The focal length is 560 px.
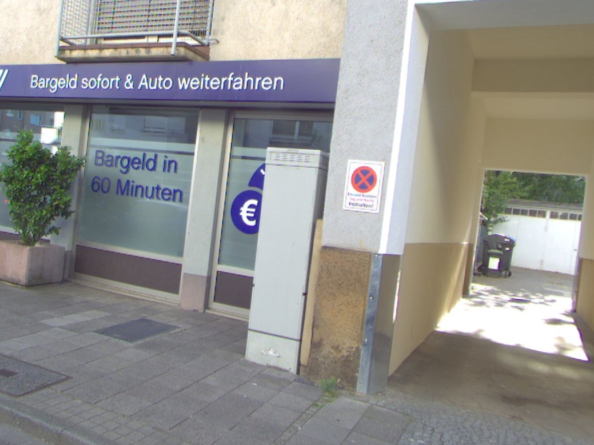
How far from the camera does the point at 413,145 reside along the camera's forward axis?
4900 millimetres

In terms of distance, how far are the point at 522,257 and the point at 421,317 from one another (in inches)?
915

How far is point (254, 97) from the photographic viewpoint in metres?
6.13

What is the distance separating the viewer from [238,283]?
6.77 meters

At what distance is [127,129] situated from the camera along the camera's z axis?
8635 mm

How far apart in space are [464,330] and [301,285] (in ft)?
15.3

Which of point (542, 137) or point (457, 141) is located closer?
point (457, 141)

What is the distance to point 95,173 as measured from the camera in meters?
7.79

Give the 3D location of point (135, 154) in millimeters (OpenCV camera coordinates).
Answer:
(-2579, -1053, 8757)

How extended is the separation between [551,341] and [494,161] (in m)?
6.29

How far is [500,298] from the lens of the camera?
14717mm

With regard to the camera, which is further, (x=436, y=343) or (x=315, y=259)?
(x=436, y=343)

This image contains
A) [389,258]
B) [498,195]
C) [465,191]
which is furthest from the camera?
[498,195]

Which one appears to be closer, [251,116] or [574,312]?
[251,116]

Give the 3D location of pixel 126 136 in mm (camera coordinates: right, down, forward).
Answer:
(-2641, -1291, 8467)

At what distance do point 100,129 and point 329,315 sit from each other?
4.85 m

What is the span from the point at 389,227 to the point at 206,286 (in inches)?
113

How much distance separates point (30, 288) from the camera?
6.78 metres

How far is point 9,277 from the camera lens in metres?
6.76

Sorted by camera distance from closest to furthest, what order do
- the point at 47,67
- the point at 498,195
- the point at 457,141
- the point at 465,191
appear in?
the point at 47,67 < the point at 457,141 < the point at 465,191 < the point at 498,195

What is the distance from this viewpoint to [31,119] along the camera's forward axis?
10.4m

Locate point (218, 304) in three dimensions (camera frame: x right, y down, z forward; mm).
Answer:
(-962, 957, 6778)

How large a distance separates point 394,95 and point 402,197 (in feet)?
2.61
